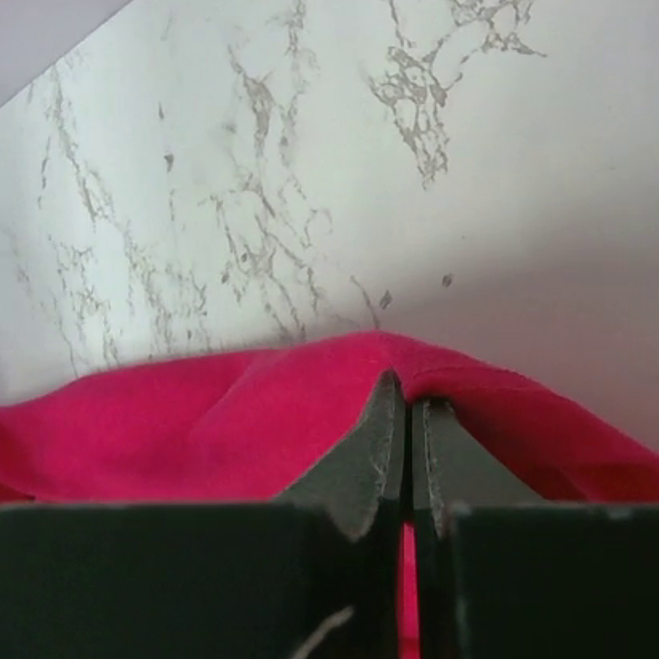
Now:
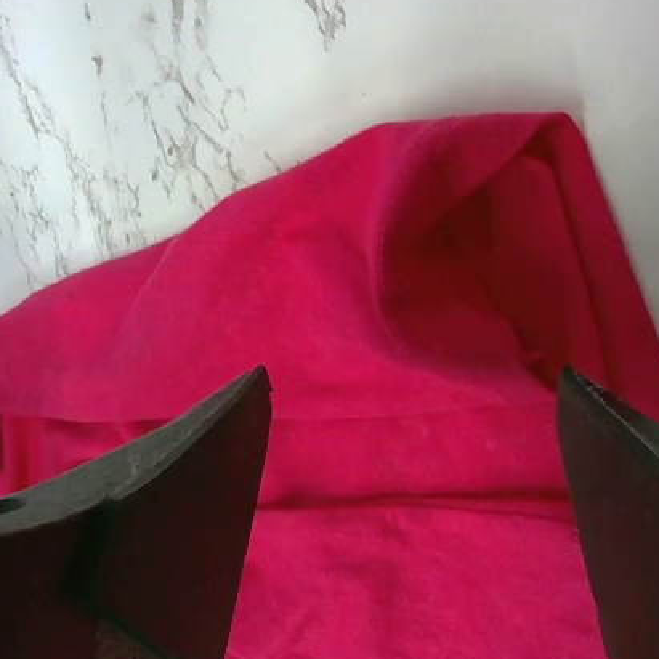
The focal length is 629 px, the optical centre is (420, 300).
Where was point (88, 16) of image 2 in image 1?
[162, 115]
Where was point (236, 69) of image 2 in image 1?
[323, 192]
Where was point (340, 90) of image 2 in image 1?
[438, 230]
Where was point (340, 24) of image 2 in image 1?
[441, 168]
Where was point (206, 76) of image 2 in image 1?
[289, 192]
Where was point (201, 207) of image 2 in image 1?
[275, 318]
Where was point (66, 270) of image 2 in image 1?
[116, 355]
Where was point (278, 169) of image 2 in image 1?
[365, 296]
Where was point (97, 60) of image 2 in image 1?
[167, 158]
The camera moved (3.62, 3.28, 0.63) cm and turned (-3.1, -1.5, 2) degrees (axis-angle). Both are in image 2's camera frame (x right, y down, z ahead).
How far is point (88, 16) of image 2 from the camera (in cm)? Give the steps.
Match in image 1: (162, 115)
Lens distortion: small
Without the rotation = (162, 115) rotated by (3.1, 1.5, -2) degrees = (170, 89)
Parallax in x = 170 - 88 = 82 px
Pixels from centre = 170 - 420 = -250 px
Depth = (focal length × move right - pixels from centre × move ahead) / parallax = (629 × 3.62 - (-250) × 0.63) / 82 = (2276.98 - (-157.5)) / 82 = 2434.48 / 82 = 29.7 cm
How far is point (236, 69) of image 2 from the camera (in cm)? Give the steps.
Match in image 1: (323, 192)
Lens distortion: small
Without the rotation = (323, 192) rotated by (3.1, 1.5, -2) degrees = (335, 160)
Parallax in x = 335 - 236 = 99 px
Pixels from centre = 335 - 420 = -85 px
Depth = (focal length × move right - pixels from centre × move ahead) / parallax = (629 × 3.62 - (-85) × 0.63) / 99 = (2276.98 - (-53.55)) / 99 = 2330.53 / 99 = 23.5 cm
